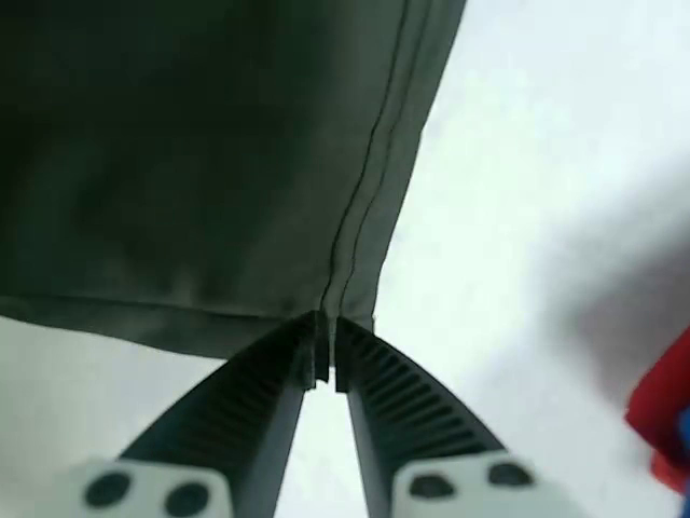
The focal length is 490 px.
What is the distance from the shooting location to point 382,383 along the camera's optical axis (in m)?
0.102

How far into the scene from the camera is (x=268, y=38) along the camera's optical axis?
0.130 metres

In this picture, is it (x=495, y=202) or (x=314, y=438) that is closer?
(x=495, y=202)

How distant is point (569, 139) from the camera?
0.458 feet

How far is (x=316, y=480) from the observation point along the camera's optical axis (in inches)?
7.39

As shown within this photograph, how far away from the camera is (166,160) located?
0.144 meters

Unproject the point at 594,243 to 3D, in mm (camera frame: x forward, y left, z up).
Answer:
(151, -78, 4)

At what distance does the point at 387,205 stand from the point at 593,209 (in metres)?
0.062

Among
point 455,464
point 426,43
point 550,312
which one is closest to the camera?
point 455,464

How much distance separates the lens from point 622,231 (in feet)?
0.490

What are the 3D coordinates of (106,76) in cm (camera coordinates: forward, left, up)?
(13.7, 6.5, 5.0)

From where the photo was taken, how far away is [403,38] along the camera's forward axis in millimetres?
129

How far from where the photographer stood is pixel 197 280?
0.512ft

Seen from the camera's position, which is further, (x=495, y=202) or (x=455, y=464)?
(x=495, y=202)

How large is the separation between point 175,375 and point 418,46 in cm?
13.1

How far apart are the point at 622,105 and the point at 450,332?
0.084 meters

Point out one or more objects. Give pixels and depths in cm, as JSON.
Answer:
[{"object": "shirt", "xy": [194, 162], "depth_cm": 14.4}]
